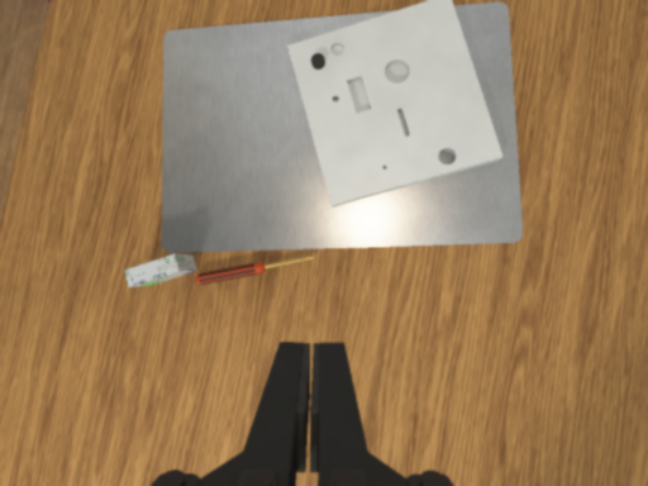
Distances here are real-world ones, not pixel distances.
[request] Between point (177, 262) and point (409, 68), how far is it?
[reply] 0.306 metres
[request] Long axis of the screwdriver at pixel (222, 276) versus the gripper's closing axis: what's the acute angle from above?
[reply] 11 degrees
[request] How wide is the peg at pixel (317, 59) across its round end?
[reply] 0.015 metres
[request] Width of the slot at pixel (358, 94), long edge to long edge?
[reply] 0.016 metres
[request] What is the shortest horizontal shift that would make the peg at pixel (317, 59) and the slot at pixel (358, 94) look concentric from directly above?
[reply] 0.056 metres
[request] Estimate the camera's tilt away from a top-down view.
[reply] 7 degrees
